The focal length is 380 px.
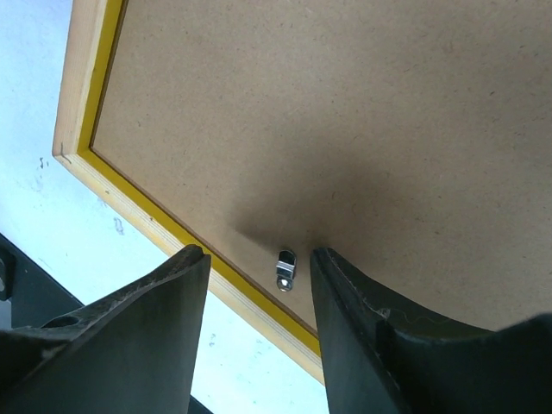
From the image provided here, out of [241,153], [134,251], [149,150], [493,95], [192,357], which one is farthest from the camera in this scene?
[134,251]

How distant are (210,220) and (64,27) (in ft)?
0.359

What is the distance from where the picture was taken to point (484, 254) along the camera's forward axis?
0.124 m

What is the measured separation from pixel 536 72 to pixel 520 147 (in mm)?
20

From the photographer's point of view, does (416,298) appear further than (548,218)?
Yes

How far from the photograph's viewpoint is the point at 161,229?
17.6 cm

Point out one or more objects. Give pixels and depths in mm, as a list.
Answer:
- small metal clip (286, 268): 158 mm

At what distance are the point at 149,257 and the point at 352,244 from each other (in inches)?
5.09

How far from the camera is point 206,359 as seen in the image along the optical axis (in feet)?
0.805

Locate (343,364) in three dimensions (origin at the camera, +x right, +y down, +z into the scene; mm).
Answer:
(17, 39, 93)

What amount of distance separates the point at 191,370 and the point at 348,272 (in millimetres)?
62

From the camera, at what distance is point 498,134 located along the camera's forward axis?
0.106m

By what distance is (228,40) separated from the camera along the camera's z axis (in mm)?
128

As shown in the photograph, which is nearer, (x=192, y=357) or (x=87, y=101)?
(x=192, y=357)

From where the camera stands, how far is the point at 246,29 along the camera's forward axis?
123 millimetres

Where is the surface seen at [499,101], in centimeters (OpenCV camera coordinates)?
(6.1, -2.9, 10.3)

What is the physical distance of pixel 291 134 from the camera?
13.3 cm

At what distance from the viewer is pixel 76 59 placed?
14.8 centimetres
